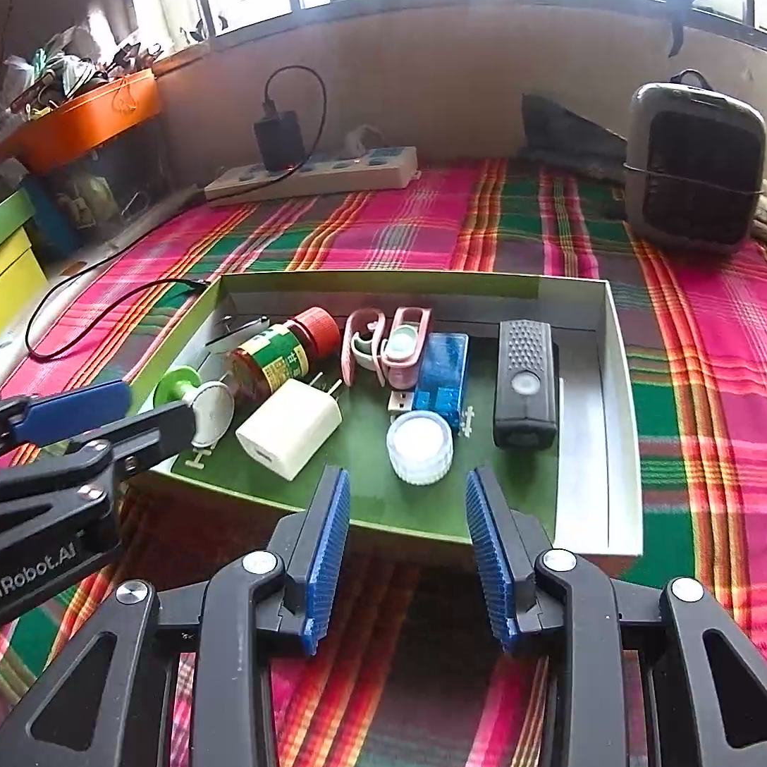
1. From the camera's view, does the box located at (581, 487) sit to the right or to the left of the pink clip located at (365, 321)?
Right.
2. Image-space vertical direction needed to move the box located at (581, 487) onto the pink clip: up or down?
Up.
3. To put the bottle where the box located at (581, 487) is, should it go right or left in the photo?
Right.
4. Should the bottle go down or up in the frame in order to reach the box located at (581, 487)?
Down.
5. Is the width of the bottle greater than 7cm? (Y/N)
N.
